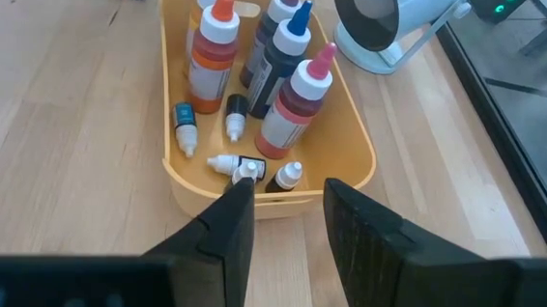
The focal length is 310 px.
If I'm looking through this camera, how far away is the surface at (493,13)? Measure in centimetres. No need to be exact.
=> Close to 319 cm.
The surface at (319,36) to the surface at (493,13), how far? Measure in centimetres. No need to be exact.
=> About 385 cm apart.
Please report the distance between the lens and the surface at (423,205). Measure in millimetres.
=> About 330 mm.
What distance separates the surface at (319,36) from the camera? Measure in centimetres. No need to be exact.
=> Approximately 28 cm.
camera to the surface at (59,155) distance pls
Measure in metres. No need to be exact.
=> Approximately 0.23 m.
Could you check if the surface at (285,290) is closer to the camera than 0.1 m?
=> Nope
